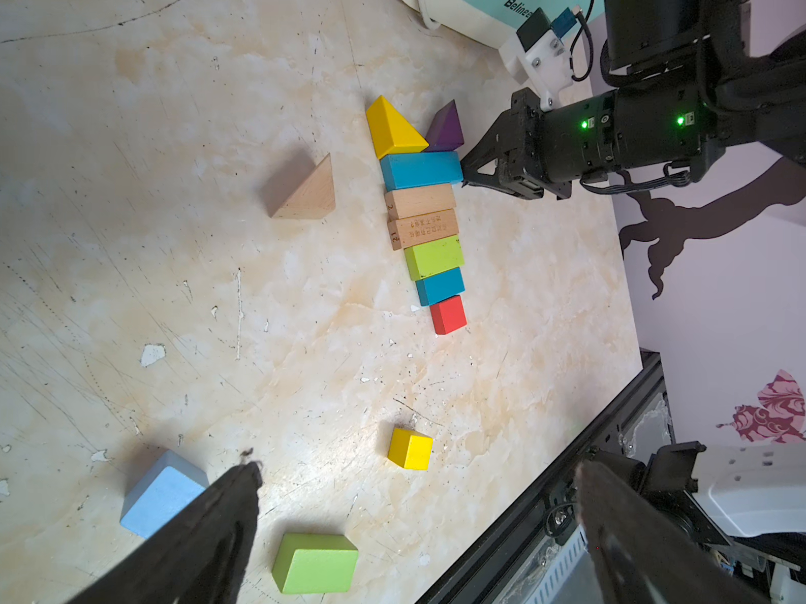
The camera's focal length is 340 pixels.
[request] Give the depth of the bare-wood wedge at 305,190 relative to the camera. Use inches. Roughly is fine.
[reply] About 9 inches
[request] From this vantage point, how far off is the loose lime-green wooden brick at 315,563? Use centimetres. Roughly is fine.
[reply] About 23 centimetres
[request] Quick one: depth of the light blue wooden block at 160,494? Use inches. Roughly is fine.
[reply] About 7 inches
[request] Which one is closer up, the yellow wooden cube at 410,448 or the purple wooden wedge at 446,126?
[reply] The yellow wooden cube
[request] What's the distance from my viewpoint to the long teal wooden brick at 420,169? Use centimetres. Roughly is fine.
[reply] About 32 centimetres
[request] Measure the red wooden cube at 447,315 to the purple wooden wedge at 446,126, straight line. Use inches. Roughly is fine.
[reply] About 7 inches
